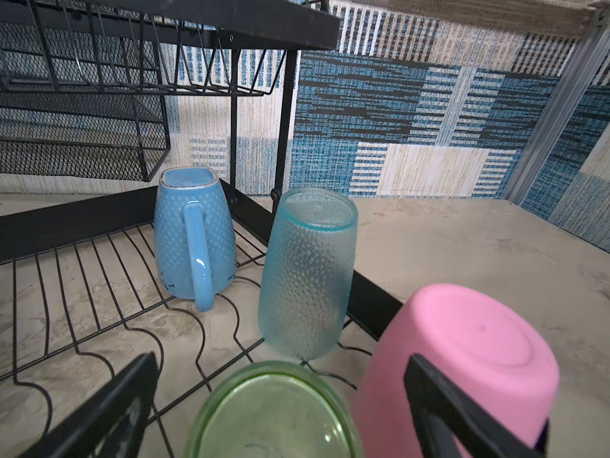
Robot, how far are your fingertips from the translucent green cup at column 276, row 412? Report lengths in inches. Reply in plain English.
Measured at the fingertips, my distance to the translucent green cup at column 276, row 412 is 0.6 in.
